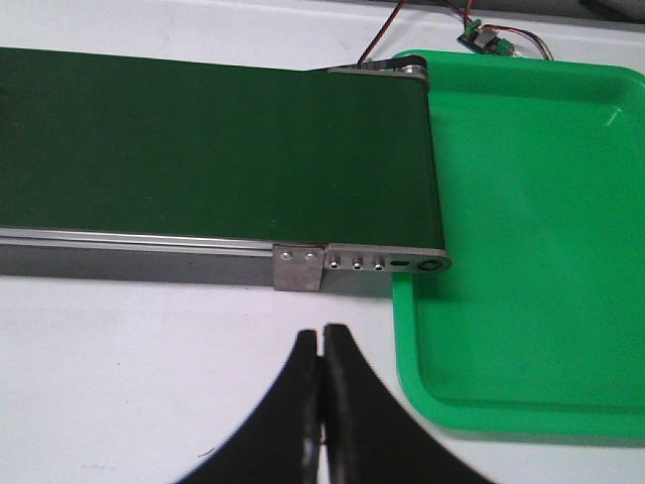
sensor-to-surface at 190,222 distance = 30.4 centimeters
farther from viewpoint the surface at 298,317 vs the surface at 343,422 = the surface at 298,317
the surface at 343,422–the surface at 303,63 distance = 45.2 centimeters
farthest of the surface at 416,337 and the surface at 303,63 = the surface at 303,63
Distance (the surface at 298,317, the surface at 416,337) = 8.4 centimeters
